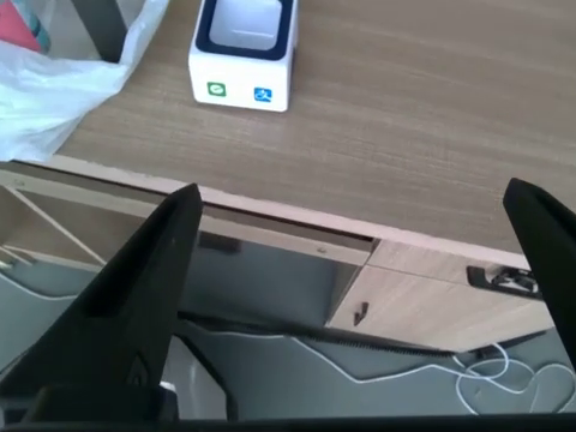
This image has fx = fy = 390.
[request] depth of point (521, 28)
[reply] 48.7 cm
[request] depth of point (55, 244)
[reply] 99.3 cm
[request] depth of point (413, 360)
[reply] 107.5 cm
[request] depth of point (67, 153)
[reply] 37.8 cm
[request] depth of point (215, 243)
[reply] 111.0 cm
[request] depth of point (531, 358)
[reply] 107.5 cm
